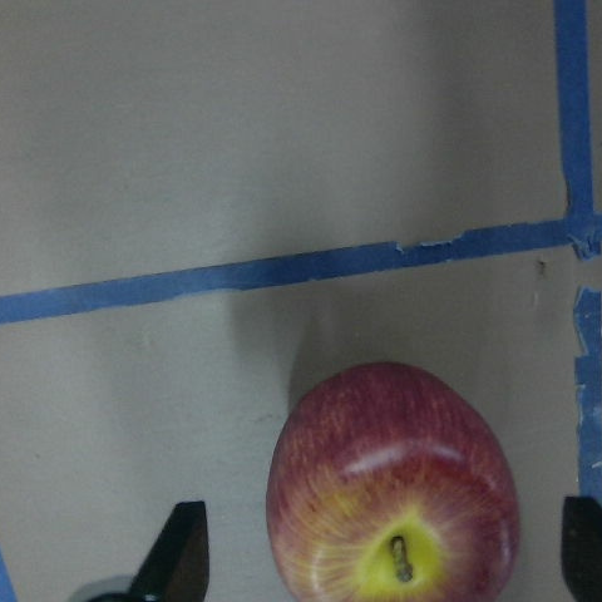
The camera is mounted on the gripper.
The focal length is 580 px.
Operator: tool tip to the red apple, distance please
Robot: 0.012 metres
